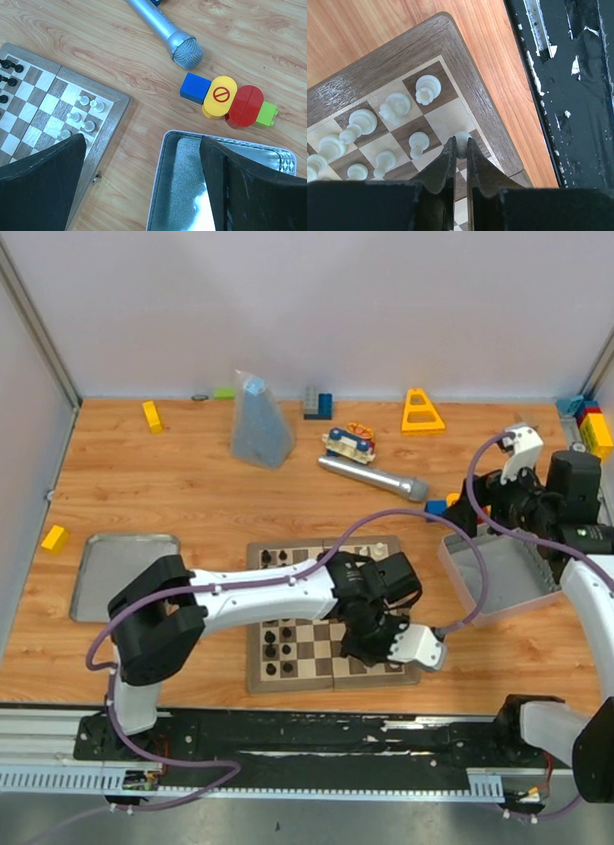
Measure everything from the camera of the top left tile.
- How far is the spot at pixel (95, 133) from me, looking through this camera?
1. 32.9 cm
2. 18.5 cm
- 1
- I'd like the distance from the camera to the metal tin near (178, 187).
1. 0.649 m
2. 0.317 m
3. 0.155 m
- 2
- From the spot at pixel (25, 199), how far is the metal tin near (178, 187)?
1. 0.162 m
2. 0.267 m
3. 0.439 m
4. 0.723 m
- 2
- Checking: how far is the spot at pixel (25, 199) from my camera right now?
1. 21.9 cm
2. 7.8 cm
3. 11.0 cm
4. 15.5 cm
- 2
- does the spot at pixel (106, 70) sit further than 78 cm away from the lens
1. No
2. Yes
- 1
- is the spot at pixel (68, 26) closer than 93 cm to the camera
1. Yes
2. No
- 1
